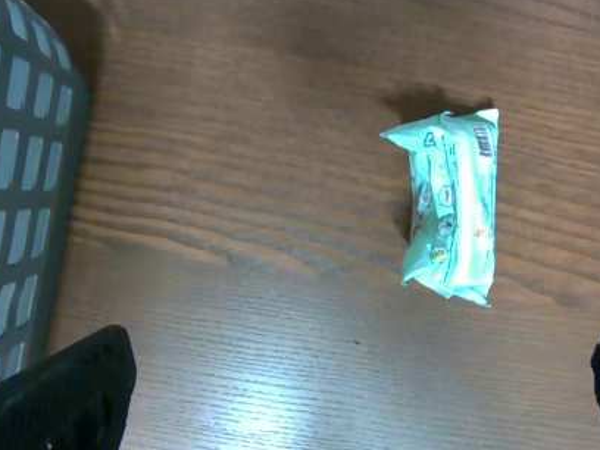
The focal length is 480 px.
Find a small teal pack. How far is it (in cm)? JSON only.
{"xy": [449, 141], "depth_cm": 28.1}
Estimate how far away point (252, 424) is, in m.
0.306
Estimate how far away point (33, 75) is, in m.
0.232
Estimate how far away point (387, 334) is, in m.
0.314
